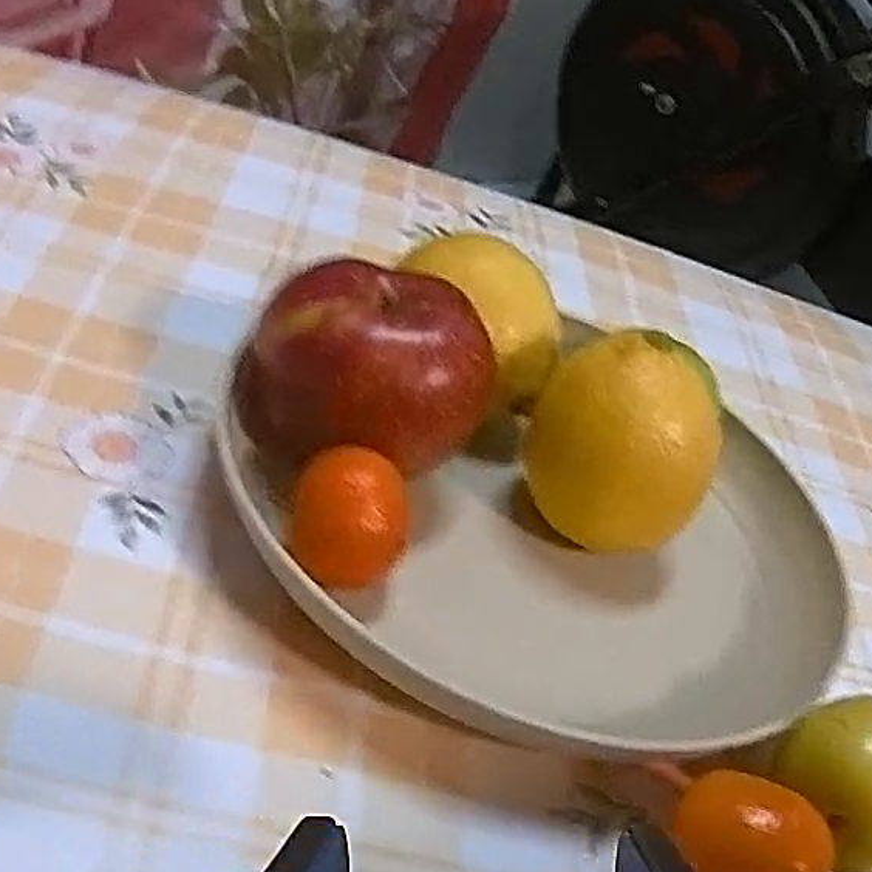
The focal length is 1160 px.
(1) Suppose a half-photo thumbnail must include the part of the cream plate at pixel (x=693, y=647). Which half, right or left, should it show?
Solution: right
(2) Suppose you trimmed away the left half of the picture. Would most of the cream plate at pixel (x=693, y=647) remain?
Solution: yes
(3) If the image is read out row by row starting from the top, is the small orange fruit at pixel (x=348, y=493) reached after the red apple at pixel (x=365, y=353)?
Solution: yes
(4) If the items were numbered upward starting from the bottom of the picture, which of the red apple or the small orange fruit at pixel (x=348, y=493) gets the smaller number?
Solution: the small orange fruit
